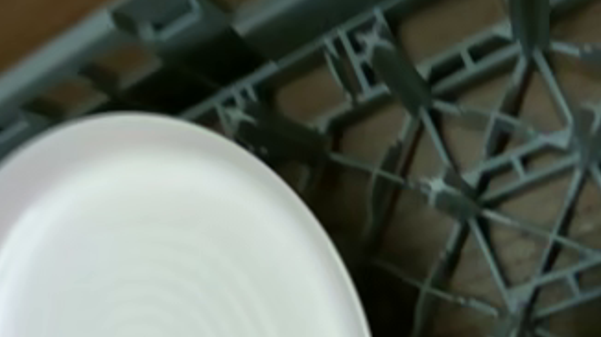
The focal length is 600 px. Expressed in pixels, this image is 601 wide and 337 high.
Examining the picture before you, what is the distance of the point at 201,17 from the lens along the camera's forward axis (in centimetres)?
24.4

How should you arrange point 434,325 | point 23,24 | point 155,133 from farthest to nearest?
point 23,24, point 434,325, point 155,133

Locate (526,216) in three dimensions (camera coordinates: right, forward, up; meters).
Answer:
(0.095, 0.250, -0.020)

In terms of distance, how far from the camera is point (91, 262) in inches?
9.10

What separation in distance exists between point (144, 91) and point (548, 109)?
0.580ft

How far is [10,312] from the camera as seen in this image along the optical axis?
0.241 metres

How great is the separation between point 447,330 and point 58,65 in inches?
7.65

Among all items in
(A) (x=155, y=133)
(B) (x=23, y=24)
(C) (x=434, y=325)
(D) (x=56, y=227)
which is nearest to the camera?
(A) (x=155, y=133)

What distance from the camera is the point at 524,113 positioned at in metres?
0.256

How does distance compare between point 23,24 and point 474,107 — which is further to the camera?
point 23,24

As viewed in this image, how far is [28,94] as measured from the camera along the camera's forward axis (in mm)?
251

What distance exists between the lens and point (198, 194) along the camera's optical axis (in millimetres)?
210

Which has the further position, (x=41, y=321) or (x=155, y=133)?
(x=41, y=321)

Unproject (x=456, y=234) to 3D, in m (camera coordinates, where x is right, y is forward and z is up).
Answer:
(0.068, 0.260, -0.029)

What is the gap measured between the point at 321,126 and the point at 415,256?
76 mm

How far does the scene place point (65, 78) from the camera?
0.249 metres

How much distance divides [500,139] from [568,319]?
8.0cm

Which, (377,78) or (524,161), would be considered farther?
(377,78)

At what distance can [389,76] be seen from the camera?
27.4cm

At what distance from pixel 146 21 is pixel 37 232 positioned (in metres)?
0.093

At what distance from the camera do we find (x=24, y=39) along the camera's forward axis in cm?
39.2

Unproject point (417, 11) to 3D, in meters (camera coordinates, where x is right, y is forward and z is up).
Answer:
(0.054, 0.282, 0.071)

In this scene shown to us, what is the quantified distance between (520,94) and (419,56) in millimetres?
49
